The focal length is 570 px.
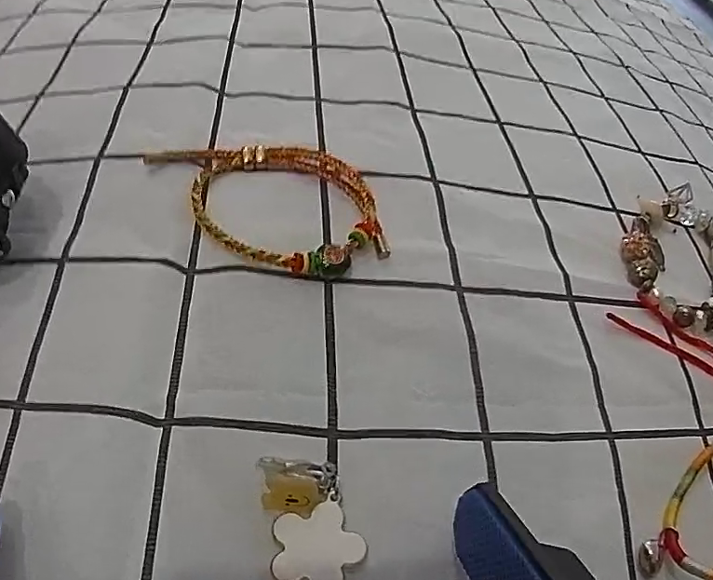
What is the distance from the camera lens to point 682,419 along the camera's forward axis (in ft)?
0.504

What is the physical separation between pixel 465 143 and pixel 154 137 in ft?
0.389

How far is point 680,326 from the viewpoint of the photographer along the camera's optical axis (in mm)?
177

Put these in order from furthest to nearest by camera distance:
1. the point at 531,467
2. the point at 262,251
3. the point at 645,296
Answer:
the point at 645,296, the point at 262,251, the point at 531,467

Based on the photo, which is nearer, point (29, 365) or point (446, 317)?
point (29, 365)

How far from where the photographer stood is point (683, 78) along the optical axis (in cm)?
33.5

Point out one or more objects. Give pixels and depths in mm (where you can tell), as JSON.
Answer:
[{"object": "white flower charm", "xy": [314, 540], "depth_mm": 113}, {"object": "gold braided bracelet", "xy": [285, 206]}]

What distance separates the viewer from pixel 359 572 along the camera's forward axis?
112 mm

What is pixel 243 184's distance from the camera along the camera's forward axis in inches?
7.17

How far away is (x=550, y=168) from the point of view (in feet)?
0.721

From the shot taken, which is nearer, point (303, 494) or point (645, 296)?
point (303, 494)

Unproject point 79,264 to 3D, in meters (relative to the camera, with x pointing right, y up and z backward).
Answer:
(-0.079, 0.008, -0.150)

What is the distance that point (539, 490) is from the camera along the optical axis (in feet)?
0.432

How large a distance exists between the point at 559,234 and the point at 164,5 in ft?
0.761

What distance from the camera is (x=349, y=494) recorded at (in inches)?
4.85

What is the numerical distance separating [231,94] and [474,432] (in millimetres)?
158

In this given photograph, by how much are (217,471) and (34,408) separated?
0.048 metres

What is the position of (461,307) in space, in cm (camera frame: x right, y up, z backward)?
(3.1, -0.5, -16.4)
